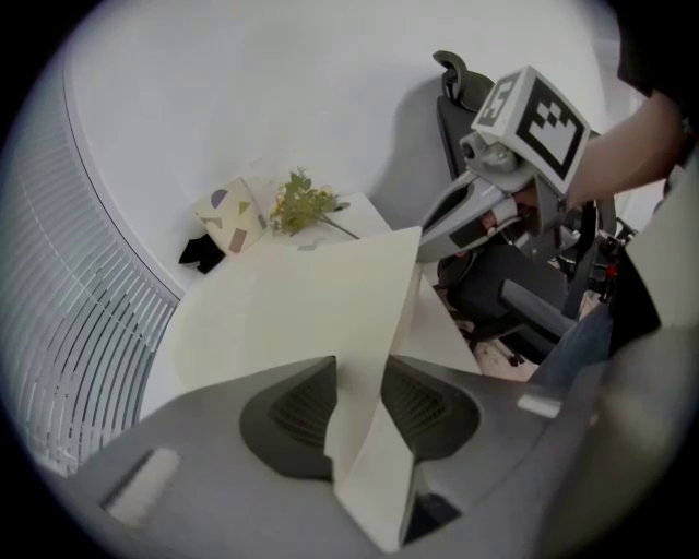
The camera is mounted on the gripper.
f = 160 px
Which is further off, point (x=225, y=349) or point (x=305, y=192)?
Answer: point (x=305, y=192)
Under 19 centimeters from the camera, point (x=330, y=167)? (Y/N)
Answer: N
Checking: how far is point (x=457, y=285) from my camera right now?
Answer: 46.8 centimeters
